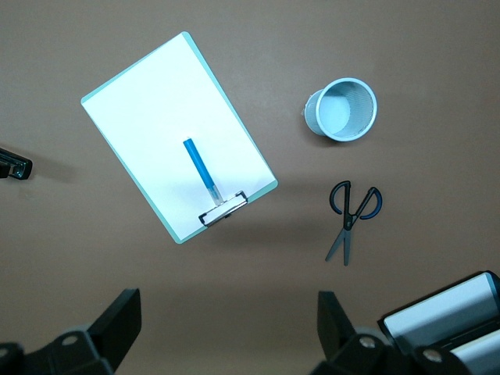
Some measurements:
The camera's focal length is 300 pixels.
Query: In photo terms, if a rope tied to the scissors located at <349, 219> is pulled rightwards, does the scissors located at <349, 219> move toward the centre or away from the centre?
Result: away from the centre
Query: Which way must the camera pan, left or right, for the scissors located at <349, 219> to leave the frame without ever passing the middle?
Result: left
